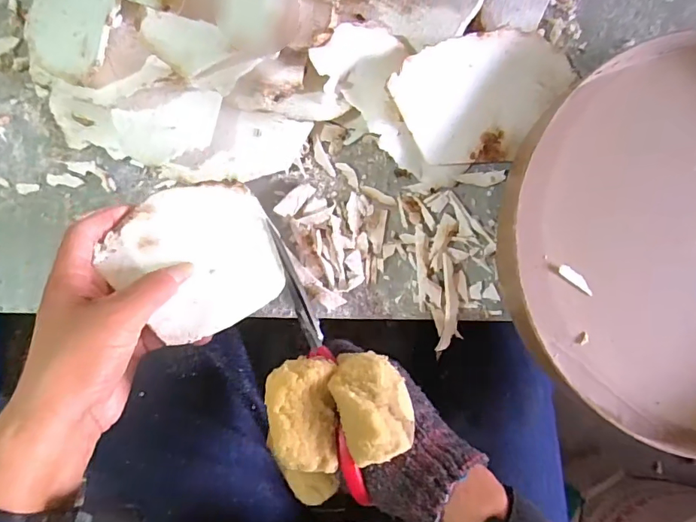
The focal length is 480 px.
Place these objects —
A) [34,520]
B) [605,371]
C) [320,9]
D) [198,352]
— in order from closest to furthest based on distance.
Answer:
[34,520] < [320,9] < [605,371] < [198,352]

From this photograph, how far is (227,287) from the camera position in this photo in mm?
309

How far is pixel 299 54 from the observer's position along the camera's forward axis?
0.337 metres

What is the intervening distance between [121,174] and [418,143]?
0.757 ft

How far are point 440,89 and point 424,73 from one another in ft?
0.059

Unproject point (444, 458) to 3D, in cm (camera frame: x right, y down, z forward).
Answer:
(5.4, 11.0, 26.7)

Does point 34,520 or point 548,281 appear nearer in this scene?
point 34,520

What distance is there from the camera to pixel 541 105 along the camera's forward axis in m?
0.377

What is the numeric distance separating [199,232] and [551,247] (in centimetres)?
26.0

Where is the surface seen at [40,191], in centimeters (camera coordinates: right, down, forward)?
(-23.7, -5.4, 36.9)

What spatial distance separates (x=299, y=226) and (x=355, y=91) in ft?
0.356

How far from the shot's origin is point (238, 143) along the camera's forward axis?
362 mm

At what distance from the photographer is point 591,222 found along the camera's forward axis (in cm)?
36.8

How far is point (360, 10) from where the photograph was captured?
0.364 meters

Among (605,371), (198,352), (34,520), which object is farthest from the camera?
(198,352)

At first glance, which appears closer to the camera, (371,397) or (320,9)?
(371,397)

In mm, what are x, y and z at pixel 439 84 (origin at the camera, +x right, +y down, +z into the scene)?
(67, -129, 349)

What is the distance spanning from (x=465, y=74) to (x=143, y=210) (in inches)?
9.91

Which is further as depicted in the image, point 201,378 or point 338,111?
point 201,378

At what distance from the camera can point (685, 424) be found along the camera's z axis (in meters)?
0.360

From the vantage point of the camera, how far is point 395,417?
0.822 ft

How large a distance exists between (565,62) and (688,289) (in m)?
0.204

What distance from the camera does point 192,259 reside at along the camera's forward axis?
0.313 metres
